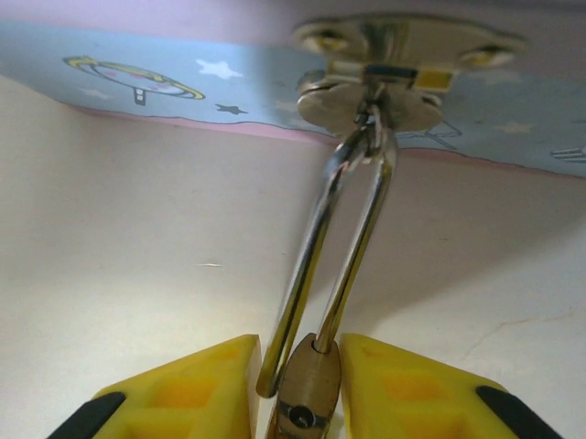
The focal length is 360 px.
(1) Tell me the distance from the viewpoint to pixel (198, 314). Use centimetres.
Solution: Approximately 10.2 cm.
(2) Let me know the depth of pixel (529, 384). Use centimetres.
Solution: 9.9 cm.
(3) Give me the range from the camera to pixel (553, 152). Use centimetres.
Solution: 7.9 cm, roughly.
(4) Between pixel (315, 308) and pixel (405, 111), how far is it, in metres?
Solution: Around 0.060 m, point to point.
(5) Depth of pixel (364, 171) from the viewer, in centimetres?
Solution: Estimated at 10.0 cm.
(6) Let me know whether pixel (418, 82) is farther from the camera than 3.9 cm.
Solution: yep
